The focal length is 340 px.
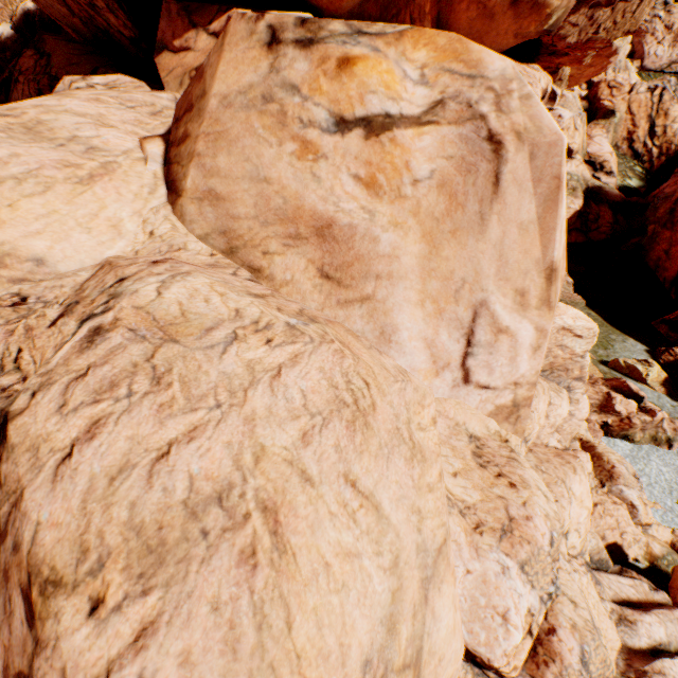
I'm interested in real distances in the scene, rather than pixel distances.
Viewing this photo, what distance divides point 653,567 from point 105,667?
14.2 meters

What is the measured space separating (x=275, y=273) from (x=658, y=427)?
58.2 ft

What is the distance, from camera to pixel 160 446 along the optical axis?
2.37 m

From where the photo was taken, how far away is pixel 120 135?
5.91 metres

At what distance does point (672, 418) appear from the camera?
14430 millimetres

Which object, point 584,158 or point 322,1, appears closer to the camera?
point 322,1

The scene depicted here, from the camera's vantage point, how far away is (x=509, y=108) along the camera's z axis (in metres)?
4.26

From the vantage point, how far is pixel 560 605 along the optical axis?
376 centimetres

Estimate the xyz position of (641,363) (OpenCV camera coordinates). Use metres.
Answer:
(15.21, 1.25, 17.05)

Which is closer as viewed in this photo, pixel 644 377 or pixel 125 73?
pixel 125 73

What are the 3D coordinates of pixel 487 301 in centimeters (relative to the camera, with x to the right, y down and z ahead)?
(198, -50, 451)

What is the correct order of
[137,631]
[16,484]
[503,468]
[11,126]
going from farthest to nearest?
[11,126] > [503,468] > [16,484] > [137,631]

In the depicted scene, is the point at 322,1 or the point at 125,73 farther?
the point at 125,73

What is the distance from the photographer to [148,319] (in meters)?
3.10

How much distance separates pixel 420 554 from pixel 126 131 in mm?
7758

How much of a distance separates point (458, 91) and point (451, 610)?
5.59 m

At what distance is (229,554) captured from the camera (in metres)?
1.95

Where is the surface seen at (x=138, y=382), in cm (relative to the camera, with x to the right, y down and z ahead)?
(-158, 35, 267)

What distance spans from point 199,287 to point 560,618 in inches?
205

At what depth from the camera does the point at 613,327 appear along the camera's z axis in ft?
66.0

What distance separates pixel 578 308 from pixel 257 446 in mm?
24672

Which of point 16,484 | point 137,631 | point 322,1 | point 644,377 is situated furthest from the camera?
point 644,377

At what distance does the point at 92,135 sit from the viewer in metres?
5.59
